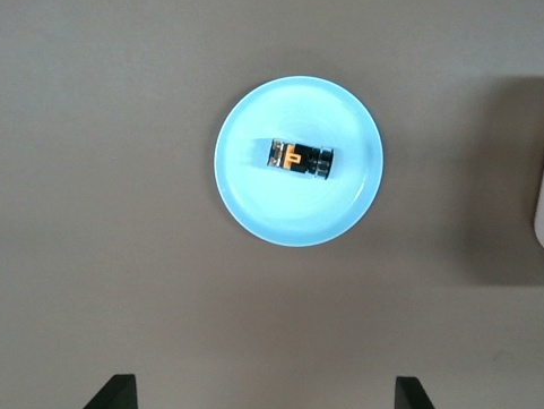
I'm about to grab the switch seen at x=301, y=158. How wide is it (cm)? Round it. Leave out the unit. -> 3
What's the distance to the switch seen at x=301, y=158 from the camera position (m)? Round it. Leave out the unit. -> 0.46
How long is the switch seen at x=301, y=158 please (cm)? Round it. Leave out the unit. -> 7
